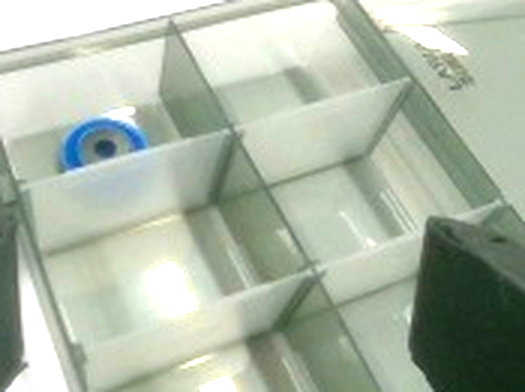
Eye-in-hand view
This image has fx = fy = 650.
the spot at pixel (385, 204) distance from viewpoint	24 centimeters
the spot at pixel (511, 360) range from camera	8 centimeters
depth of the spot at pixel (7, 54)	19 centimeters
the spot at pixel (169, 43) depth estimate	21 centimeters
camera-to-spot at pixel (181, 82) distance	22 centimeters
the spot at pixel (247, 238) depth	21 centimeters
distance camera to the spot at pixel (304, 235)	23 centimeters
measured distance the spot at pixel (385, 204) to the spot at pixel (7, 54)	14 centimeters
